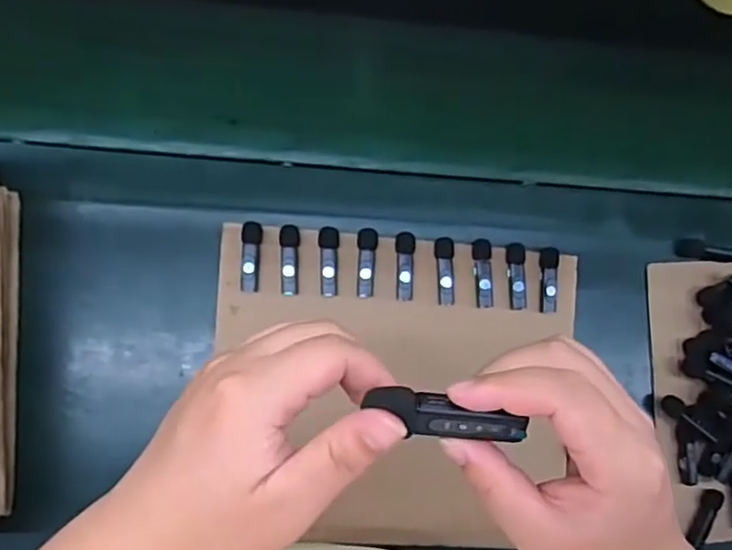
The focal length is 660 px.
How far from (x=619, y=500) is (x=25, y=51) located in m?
0.69

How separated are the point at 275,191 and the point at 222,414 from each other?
46.9cm

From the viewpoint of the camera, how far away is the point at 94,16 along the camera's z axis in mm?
723

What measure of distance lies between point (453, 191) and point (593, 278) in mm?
168

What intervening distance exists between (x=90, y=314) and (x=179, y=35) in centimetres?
32.3

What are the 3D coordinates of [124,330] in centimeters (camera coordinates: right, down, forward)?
(-22.4, 5.5, 63.8)

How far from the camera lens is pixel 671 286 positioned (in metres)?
0.67

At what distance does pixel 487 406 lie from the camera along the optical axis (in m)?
0.24

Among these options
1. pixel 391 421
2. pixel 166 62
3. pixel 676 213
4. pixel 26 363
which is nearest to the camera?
pixel 391 421

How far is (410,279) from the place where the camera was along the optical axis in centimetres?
64.8

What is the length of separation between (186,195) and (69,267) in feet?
0.42

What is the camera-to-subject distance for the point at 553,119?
74.8cm

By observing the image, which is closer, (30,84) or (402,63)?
(30,84)

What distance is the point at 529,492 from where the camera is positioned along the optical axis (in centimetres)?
24.8

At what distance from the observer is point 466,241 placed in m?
0.66

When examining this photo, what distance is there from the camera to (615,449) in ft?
0.74

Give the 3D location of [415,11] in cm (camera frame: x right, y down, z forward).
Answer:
(6.1, -29.7, 80.6)

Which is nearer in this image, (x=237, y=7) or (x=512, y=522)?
(x=512, y=522)

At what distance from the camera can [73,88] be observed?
2.387 ft

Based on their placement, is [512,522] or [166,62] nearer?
[512,522]

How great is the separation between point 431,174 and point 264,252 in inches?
7.21

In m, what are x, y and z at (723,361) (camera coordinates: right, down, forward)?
(0.356, 0.086, 0.631)

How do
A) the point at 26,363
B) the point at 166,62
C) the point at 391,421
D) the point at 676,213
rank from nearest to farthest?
the point at 391,421, the point at 26,363, the point at 676,213, the point at 166,62
